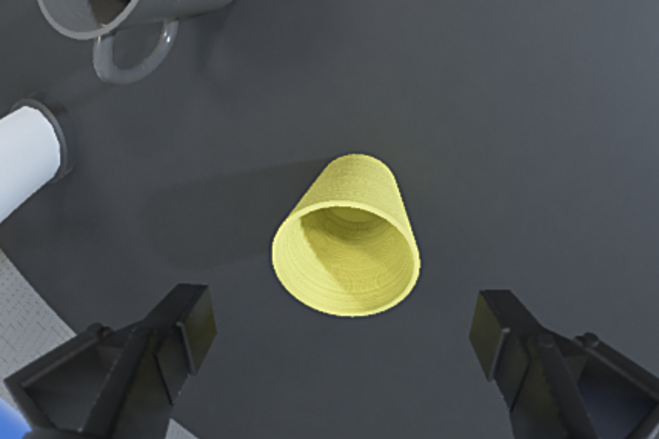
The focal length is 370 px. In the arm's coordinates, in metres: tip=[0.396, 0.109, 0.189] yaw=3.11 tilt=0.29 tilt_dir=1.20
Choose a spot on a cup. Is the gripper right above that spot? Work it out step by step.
Cup: pixel (348, 241)
Where the gripper would land: (371, 128)
Gap right in the picture: about -0.010 m
Gap up in the picture: about -0.079 m
Picture right, in the arm's axes = (cos(yaw), sin(yaw)) = (cos(3.11), sin(3.11)) = (-1.000, 0.032)
Picture up, in the arm's axes = (-sin(yaw), cos(yaw)) = (-0.032, -1.000)
Move = gap right * picture right + gap up * picture up = -0.010 * (-1.000, 0.032) + (-0.079) * (-0.032, -1.000) = (0.013, 0.079) m
Target = tip + move = (0.396, 0.109) + (0.013, 0.079) = (0.409, 0.188) m
Length of the move = sqrt(0.013^2 + 0.079^2) = 0.080 m
Lined up (within 0.02 m)? 0.080 >= 0.02, so no
